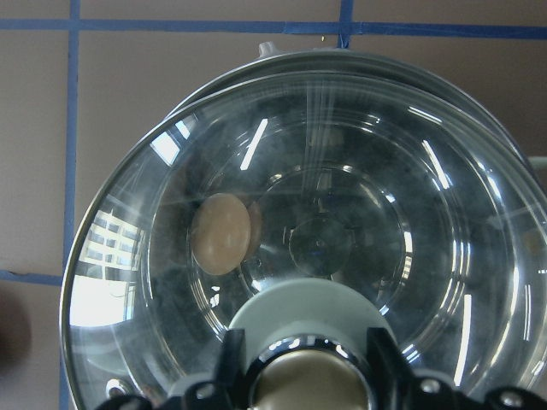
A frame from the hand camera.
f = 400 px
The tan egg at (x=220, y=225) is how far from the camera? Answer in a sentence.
In this image, the depth of the tan egg at (x=220, y=225) is roughly 264 millimeters.
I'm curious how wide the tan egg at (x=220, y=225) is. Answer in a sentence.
The breadth of the tan egg at (x=220, y=225) is about 42 millimeters.
